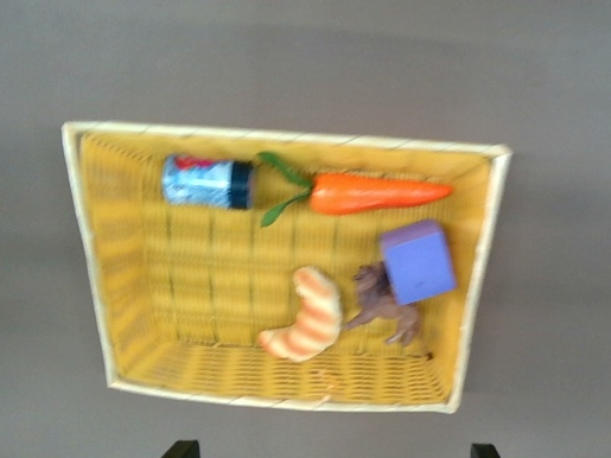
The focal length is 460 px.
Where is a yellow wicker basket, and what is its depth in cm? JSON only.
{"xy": [190, 279], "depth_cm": 51.1}
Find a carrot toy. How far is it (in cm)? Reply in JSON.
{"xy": [335, 192], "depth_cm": 44.4}
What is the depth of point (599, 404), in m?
0.589
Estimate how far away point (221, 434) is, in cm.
59.6
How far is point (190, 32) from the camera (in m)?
0.422
